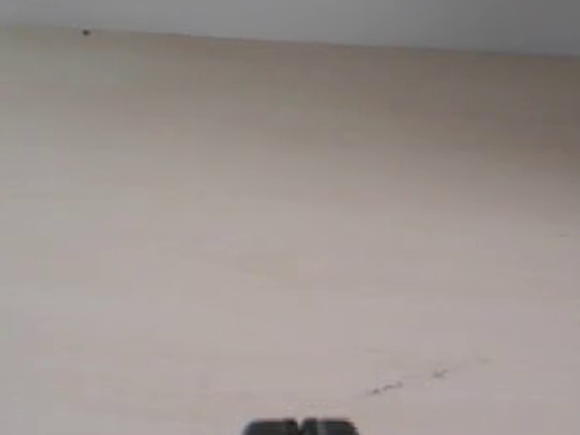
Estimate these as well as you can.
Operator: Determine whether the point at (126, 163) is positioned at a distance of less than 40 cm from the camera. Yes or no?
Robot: No
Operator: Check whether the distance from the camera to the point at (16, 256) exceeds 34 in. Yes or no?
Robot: No
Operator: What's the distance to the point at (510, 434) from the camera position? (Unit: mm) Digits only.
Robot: 358
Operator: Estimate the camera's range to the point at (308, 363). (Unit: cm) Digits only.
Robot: 39.3
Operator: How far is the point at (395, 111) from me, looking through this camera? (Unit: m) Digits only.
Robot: 0.590
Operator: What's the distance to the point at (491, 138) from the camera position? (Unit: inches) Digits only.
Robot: 22.1
